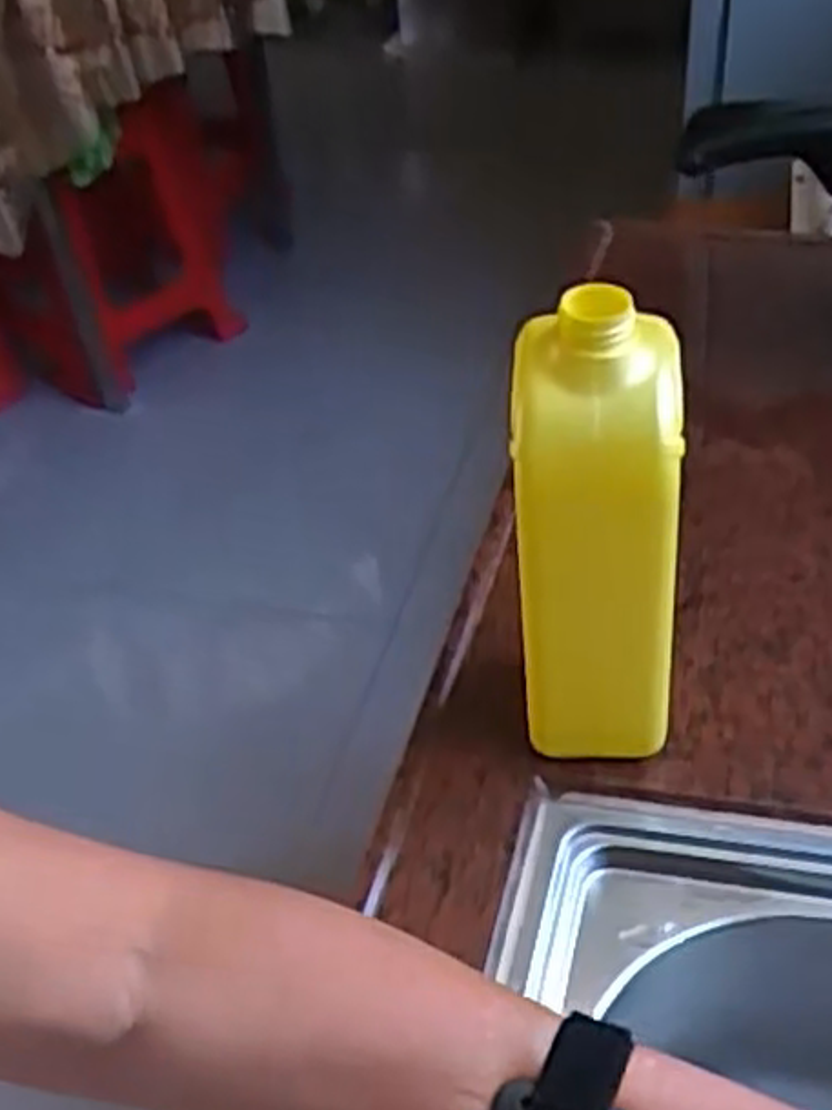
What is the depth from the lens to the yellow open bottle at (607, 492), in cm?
58.5
